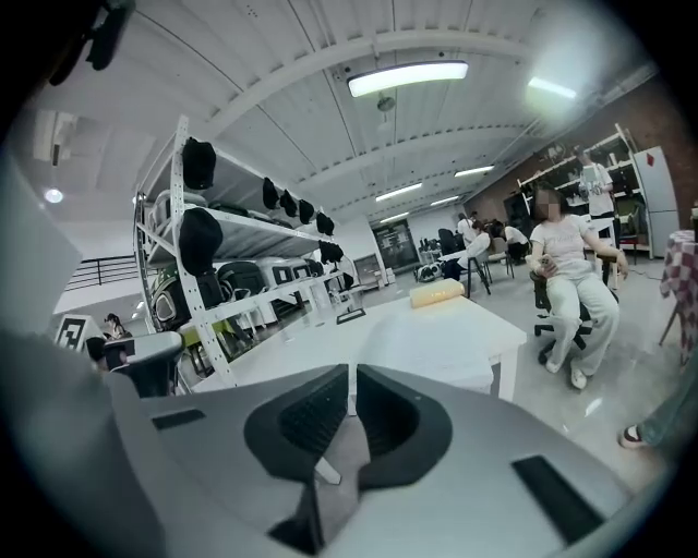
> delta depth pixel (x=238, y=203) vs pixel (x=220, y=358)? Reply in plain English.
Subtracting the depth of pixel (x=220, y=358) from that of pixel (x=238, y=203) gives 26.4 inches.
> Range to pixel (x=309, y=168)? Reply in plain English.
Pixel (x=309, y=168) has a depth from the camera of 94.8 inches.
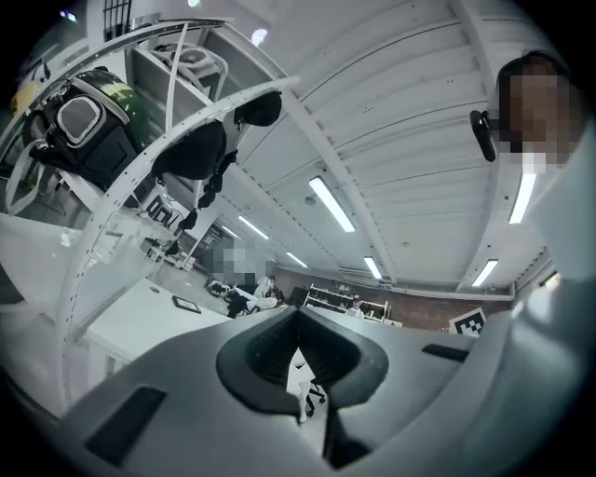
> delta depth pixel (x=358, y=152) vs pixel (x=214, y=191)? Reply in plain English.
Subtracting the depth of pixel (x=214, y=191) from that of pixel (x=358, y=152) gives 9.2 inches.
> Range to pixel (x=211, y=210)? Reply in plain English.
Pixel (x=211, y=210) has a depth from the camera of 176.4 inches.
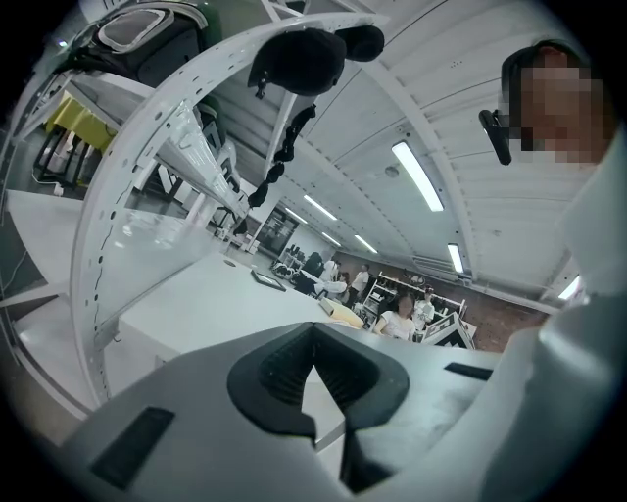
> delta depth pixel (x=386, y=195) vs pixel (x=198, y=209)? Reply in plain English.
Subtracting the depth of pixel (x=198, y=209) from that of pixel (x=386, y=195) gives 47.0 inches.
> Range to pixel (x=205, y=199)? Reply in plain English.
Pixel (x=205, y=199) has a depth from the camera of 62.5 inches.
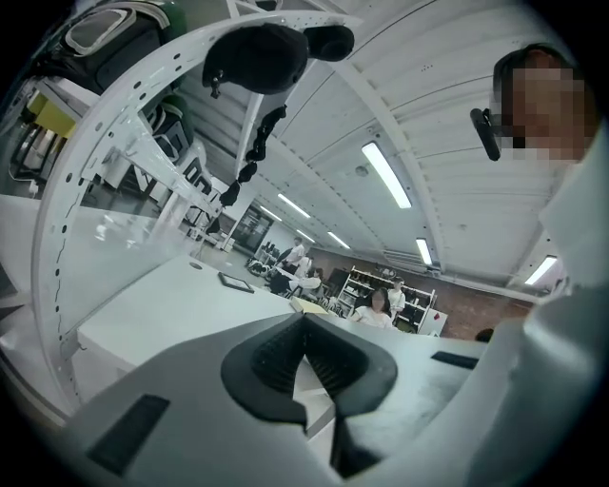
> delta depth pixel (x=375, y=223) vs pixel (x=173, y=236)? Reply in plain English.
Subtracting the depth of pixel (x=173, y=236) from that of pixel (x=375, y=223) gives 97.8 inches.
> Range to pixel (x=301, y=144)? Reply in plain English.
Pixel (x=301, y=144) has a depth from the camera of 91.1 inches.
